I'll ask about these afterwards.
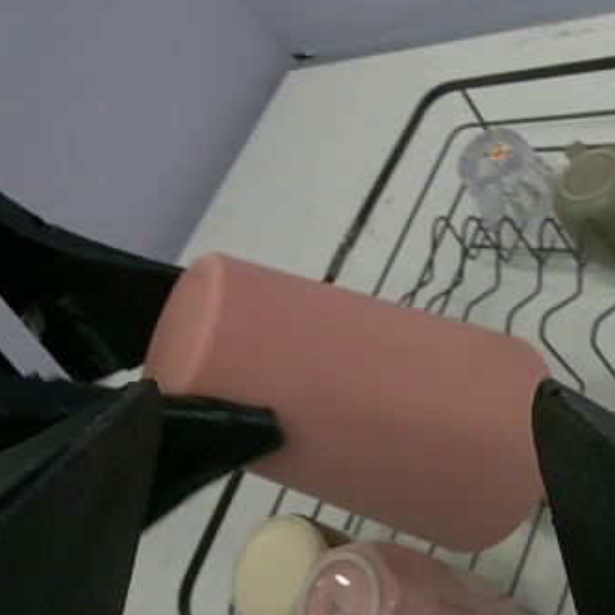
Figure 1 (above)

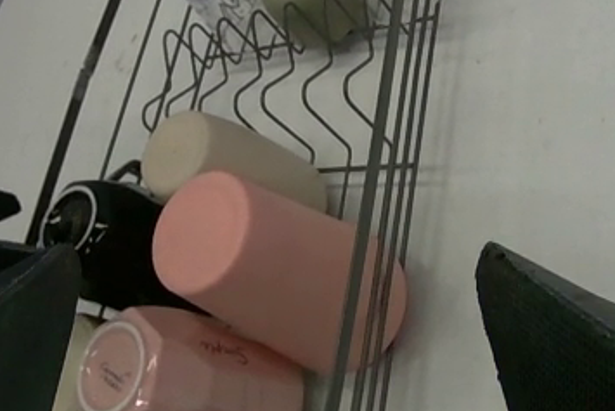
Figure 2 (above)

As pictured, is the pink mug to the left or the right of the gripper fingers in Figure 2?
left
